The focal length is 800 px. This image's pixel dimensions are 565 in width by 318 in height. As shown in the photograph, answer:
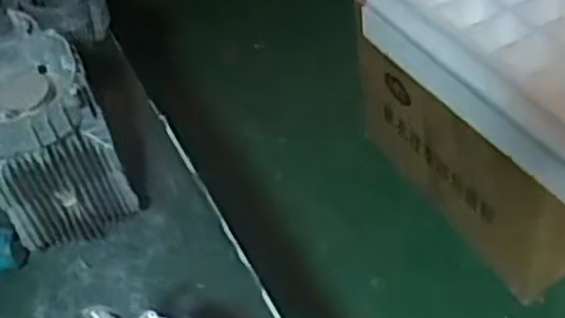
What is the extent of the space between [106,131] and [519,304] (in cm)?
107.7

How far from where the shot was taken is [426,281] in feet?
5.354

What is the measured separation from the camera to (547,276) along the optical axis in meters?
1.562

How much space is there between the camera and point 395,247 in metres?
1.884

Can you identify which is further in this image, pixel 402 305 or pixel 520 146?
pixel 402 305

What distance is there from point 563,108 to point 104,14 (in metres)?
0.666

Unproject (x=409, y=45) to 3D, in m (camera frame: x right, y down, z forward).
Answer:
(0.214, -0.189, 1.327)

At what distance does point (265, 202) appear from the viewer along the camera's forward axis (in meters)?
1.804

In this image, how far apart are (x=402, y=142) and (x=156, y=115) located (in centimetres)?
83.9

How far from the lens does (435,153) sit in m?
1.645

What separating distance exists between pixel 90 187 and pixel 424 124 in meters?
0.943

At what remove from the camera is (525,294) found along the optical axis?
1593mm

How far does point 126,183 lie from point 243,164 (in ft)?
3.116

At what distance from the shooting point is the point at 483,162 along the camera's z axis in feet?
4.962

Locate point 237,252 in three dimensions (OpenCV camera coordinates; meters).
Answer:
(-0.049, 0.104, 0.882)

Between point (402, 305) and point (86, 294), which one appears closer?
point (86, 294)

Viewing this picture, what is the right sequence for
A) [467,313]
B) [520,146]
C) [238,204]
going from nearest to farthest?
1. [520,146]
2. [467,313]
3. [238,204]

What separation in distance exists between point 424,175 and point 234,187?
0.417 m

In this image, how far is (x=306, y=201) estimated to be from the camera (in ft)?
6.052

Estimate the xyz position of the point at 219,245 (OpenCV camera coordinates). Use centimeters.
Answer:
(-6.8, 9.5, 88.6)

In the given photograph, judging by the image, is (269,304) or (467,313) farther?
(467,313)

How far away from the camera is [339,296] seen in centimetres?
161.5

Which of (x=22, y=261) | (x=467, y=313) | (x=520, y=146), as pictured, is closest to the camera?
(x=22, y=261)
